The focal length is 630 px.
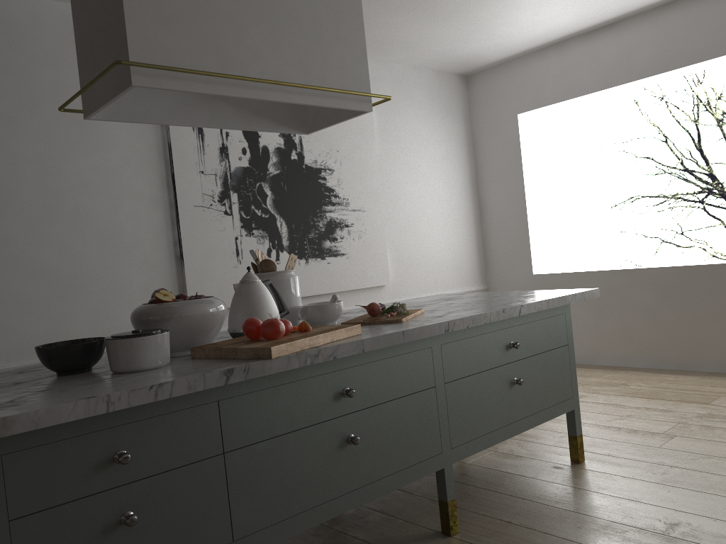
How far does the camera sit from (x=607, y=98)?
4.79 meters

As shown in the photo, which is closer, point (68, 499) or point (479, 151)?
point (68, 499)

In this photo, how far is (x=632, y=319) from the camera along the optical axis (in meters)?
4.38

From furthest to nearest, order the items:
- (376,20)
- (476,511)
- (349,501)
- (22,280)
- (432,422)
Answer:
(376,20), (22,280), (476,511), (432,422), (349,501)

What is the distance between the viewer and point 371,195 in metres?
4.41

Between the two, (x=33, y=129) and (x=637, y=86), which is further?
(x=637, y=86)

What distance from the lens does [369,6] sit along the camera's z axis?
11.8 feet

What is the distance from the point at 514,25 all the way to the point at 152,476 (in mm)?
3722

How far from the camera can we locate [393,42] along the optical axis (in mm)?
4221

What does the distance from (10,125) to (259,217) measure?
4.52ft

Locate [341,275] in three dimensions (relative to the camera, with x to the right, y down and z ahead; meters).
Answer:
(-0.14, 0.03, 4.19)

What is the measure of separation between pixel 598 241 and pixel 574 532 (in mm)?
3329

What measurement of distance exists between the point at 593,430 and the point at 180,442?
7.37 ft

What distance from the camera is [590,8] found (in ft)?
13.1

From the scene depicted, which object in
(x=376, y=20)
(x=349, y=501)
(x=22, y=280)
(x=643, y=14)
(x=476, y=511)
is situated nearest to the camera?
(x=349, y=501)

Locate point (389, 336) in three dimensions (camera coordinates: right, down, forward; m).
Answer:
(0.08, 0.18, 1.81)

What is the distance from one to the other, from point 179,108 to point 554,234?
3.75 m

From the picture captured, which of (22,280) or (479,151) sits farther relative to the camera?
(479,151)

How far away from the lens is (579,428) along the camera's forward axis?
2.64m

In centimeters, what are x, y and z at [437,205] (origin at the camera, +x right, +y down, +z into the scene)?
(59, -52, 492)

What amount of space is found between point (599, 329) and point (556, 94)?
1.76m

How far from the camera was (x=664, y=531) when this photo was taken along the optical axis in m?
1.96

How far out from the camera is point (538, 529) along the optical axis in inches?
81.4
